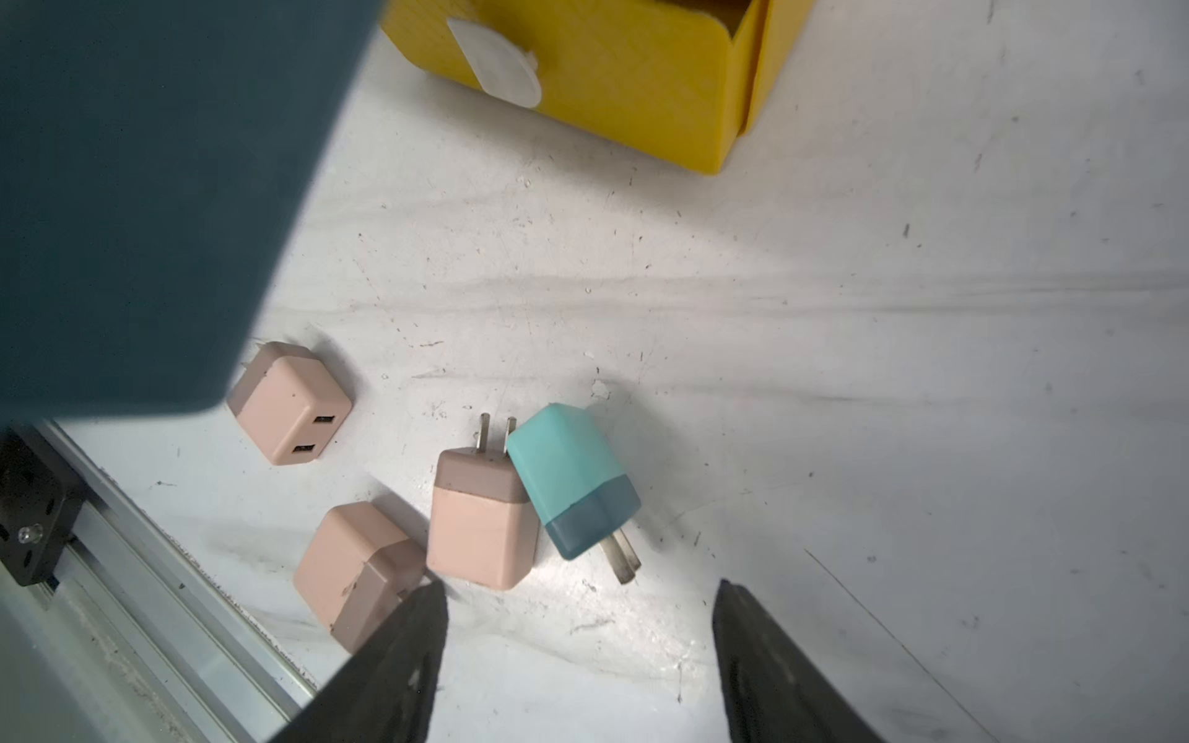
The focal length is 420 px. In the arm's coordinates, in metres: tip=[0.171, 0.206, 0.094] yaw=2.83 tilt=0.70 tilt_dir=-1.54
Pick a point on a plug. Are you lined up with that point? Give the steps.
Plug: at (579, 488)
Going straight down, the gripper lands at: (632, 550)
Offset right in the picture ≈ -0.012 m
Offset up in the picture ≈ 0.022 m
Picture right, in the arm's axes = (cos(yaw), sin(yaw)) = (cos(2.83), sin(2.83)) = (-0.952, 0.307)
Picture up, in the arm's axes = (-sin(yaw), cos(yaw)) = (-0.307, -0.952)
Move = offset right × picture right + offset up × picture up = -0.012 × (-0.952, 0.307) + 0.022 × (-0.307, -0.952) = (0.005, -0.025) m
New position = tip + move = (0.171, 0.206) + (0.005, -0.025) = (0.176, 0.181) m
Distance to move = √(0.005² + (-0.025)²) = 0.025 m
Lined up (within 0.02 m)? 0.025 ≥ 0.02, so no
